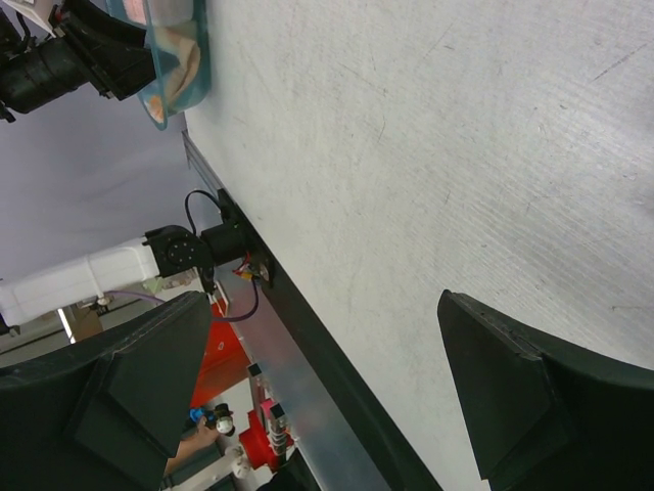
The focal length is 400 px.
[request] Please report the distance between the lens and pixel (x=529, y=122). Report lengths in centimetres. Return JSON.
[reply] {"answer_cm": 18.2}
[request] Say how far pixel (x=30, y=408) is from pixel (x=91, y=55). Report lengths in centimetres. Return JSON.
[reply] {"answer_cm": 50.9}
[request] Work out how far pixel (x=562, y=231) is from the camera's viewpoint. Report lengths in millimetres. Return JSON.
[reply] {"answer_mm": 186}
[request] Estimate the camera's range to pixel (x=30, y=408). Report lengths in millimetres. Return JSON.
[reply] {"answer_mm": 61}
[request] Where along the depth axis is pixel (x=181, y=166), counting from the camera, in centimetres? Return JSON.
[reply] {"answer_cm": 85.4}
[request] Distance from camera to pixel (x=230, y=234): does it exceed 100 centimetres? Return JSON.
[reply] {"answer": false}
